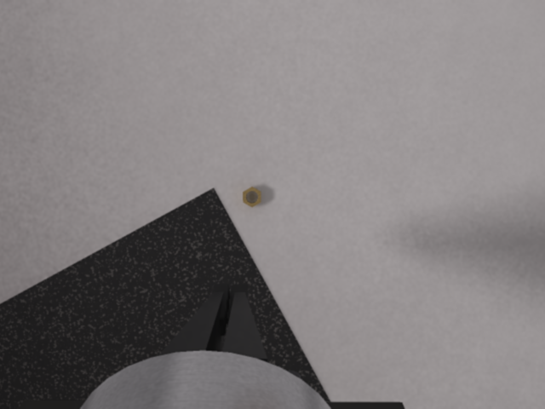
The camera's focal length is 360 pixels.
How big a vertical shift, in the gripper's frame, aims the gripper at the nut near (249, 203)? [cm]
=> up 1.3 cm
Need to know: does aligning with the point at (412, 218) require a leftward move of the jaws?
=> no
Would you say the point at (440, 17) is left or right of the gripper?
=> right
State the lateral offset of the nut near (249, 203) with respect to the gripper tips. [cm]
=> right 0.5 cm
